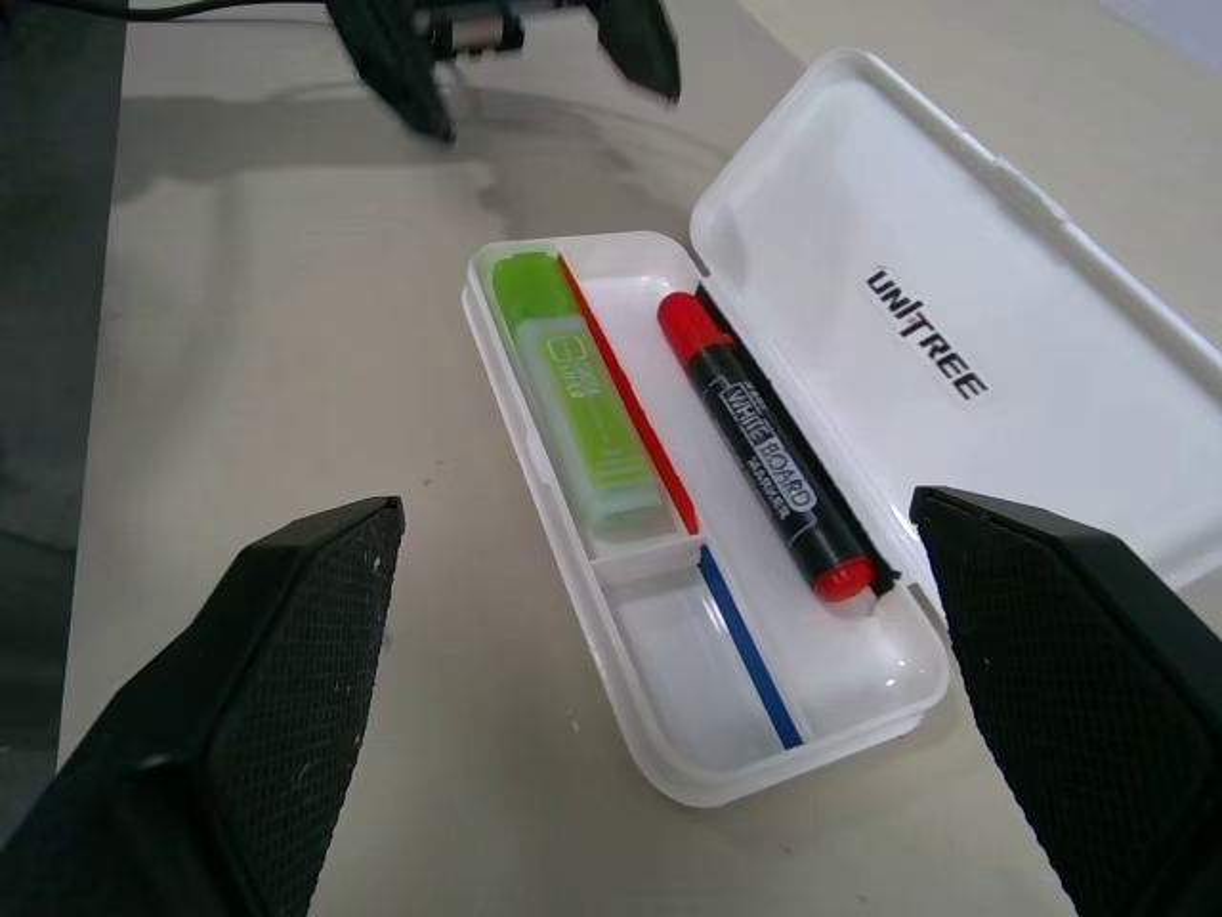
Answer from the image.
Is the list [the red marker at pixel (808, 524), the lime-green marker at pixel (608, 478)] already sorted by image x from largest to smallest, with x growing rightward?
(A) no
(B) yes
(B)

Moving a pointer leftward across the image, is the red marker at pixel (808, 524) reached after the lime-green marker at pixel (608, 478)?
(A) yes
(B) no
(B)

